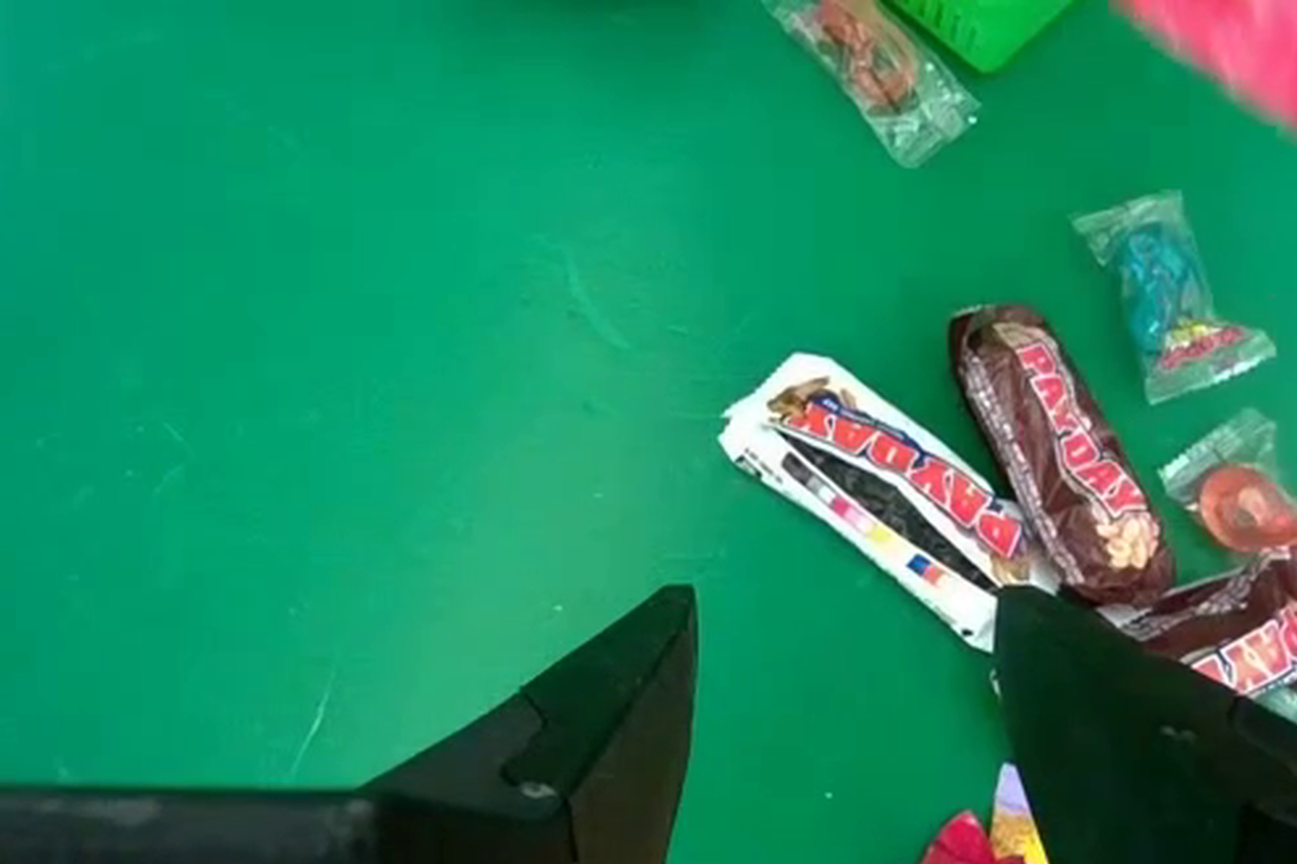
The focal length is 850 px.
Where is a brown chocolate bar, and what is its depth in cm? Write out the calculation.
Pixel: (1030, 403)
Edge pixels: (984, 309), (1136, 603)
Apparent size = sqrt((1136 - 984)^2 + (603 - 309)^2) = 331 px
Physical size ≈ 9.3 cm
Distance = focal length * physical size / apparent size = 850 * 9.3 / 331 = 23.9 cm
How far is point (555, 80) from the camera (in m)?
0.282
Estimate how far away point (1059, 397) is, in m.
0.240
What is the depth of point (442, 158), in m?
0.271
